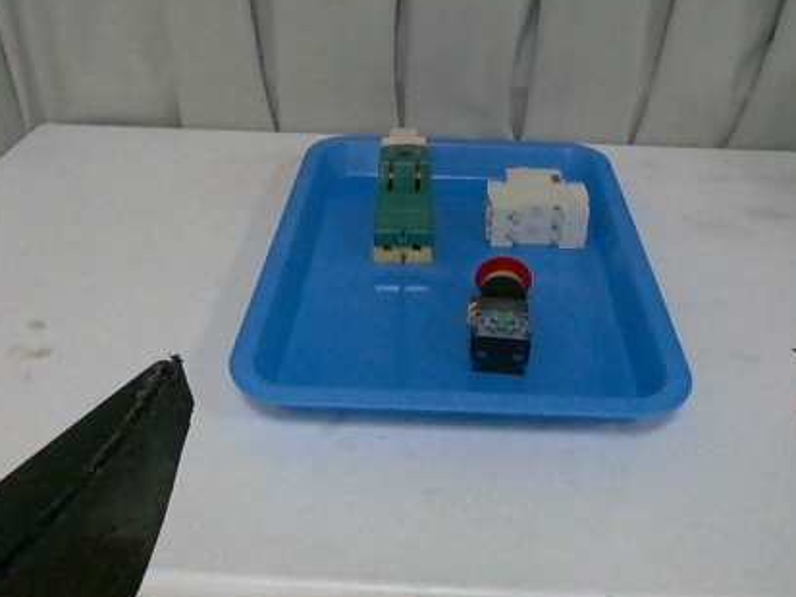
Relative to the end effector, the blue tray @ (345, 330) falls on the left.
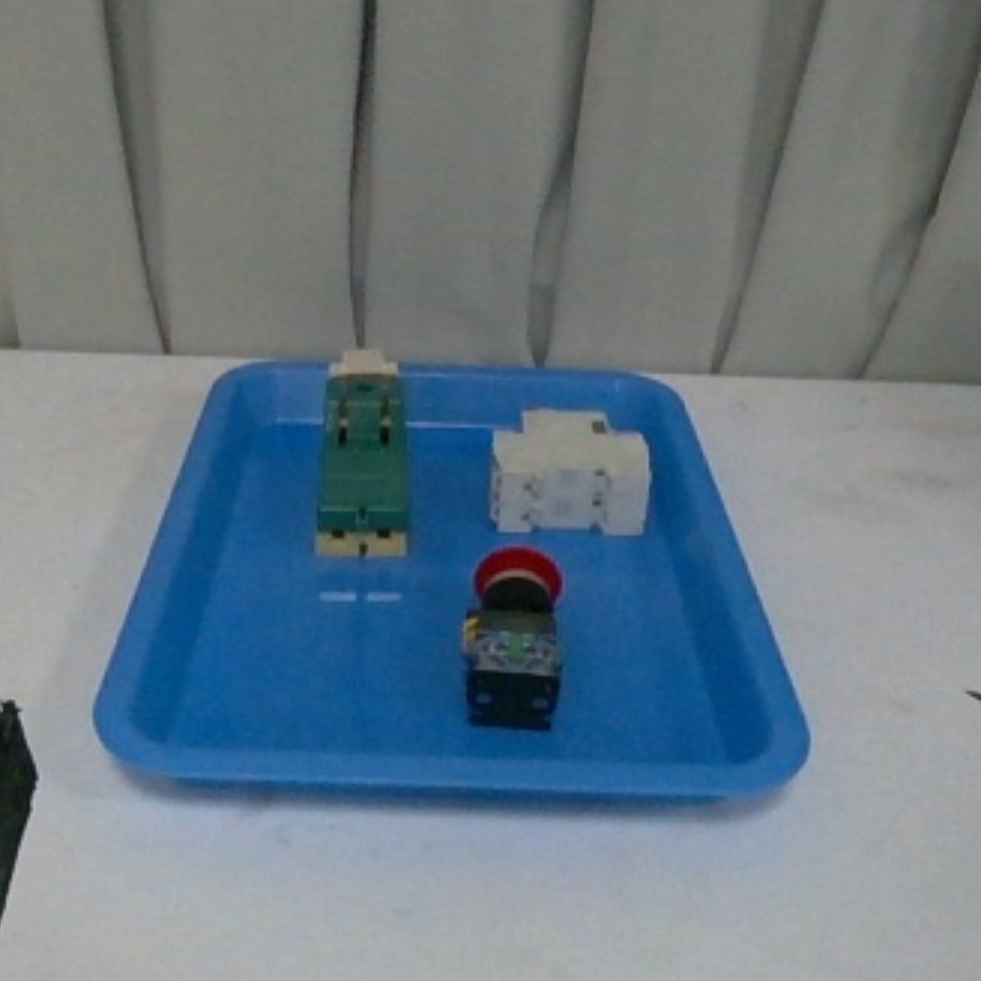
Relative to the end effector, the blue tray @ (273, 662) falls on the left.
